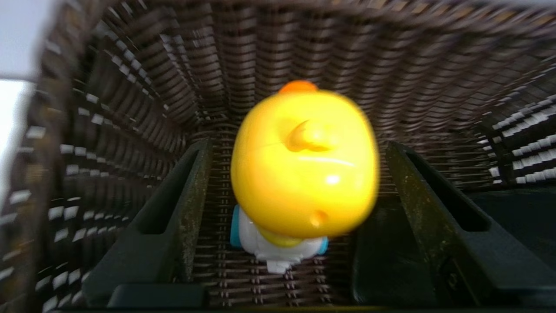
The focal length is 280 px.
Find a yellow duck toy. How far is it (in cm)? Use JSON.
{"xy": [306, 164], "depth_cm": 7.4}
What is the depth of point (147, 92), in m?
0.147
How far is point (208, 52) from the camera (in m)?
0.146
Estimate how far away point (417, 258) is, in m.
0.160
